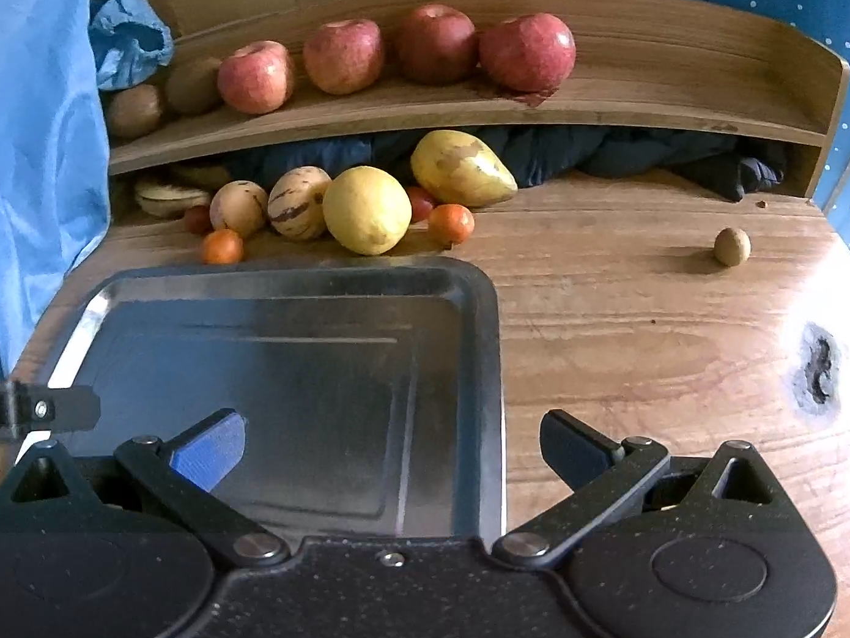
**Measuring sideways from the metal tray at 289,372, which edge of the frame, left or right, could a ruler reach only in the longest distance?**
right

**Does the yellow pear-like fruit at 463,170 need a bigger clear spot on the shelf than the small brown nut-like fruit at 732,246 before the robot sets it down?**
yes

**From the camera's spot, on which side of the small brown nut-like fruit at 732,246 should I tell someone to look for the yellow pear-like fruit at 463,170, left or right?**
left

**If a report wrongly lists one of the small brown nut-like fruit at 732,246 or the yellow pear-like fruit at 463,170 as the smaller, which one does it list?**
the yellow pear-like fruit

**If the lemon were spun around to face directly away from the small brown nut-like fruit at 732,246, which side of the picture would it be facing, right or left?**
left

